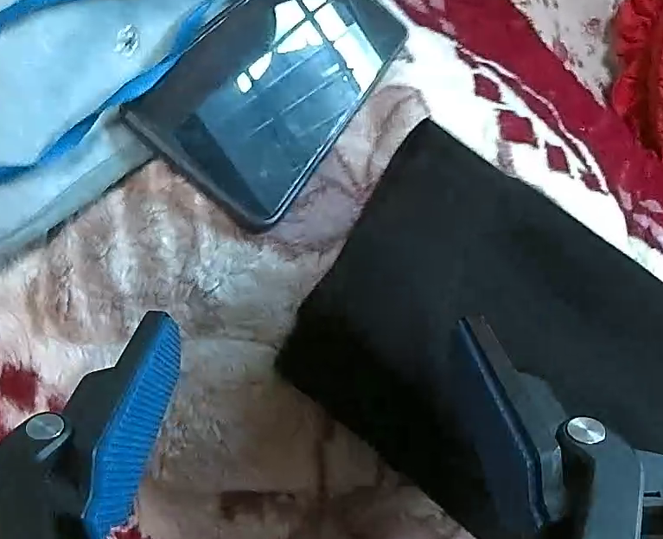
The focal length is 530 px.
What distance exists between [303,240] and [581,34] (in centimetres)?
42.8

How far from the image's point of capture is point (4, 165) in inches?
5.83

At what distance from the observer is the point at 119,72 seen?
0.587ft

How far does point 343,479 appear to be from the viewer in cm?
18.5

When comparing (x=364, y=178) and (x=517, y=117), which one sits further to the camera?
(x=517, y=117)

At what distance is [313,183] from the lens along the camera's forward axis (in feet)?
0.714

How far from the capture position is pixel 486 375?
0.101 metres

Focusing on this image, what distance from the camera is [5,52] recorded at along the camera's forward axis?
0.452ft

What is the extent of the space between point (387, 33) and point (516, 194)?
118 millimetres

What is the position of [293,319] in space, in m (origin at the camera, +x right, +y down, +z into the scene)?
(-0.014, 0.018, 0.193)

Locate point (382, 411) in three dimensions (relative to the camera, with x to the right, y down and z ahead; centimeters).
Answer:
(1.7, 4.7, 17.2)

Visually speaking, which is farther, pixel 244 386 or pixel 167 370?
pixel 244 386

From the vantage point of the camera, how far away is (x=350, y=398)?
0.575 feet

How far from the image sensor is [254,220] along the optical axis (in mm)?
196

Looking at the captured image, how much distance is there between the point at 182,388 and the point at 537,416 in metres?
0.127

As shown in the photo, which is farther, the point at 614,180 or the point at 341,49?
the point at 614,180

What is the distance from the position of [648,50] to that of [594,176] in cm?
21.4
